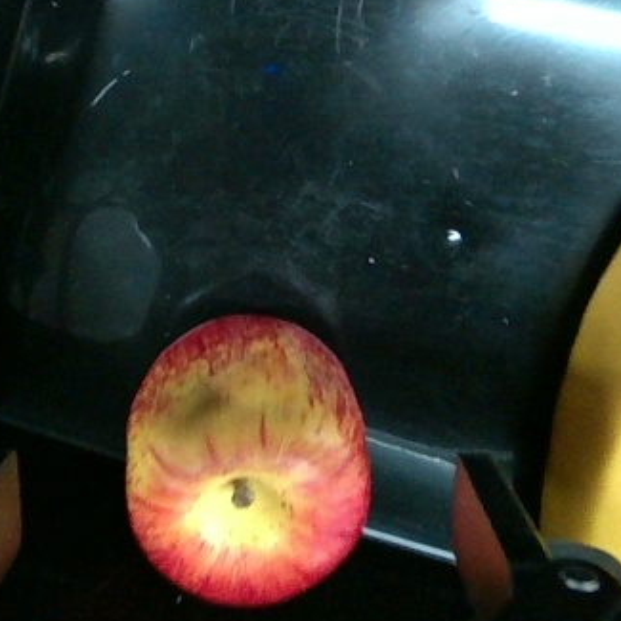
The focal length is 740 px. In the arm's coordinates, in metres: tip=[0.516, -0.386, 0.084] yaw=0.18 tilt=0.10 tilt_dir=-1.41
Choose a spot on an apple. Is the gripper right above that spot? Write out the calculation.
Apple: at (249, 463)
Spot straight below the gripper: (241, 452)
Gap right in the image: about 0.002 m
Gap up in the image: about -0.003 m
Image right, in the arm's axes = (cos(yaw), sin(yaw)) = (cos(0.18), sin(0.18)) = (0.984, 0.179)
Image up, in the arm's axes = (-sin(yaw), cos(yaw)) = (-0.179, 0.984)
Move = gap right * image right + gap up * image up = 0.002 * (0.984, 0.179) + (-0.003) * (-0.179, 0.984) = (0.003, -0.003) m
Target = tip + move = (0.516, -0.386) + (0.003, -0.003) = (0.519, -0.389) m
Distance to move = sqrt(0.003^2 + (-0.003)^2) = 0.004 m
Lined up (within 0.02 m)? 0.004 < 0.02, so yes
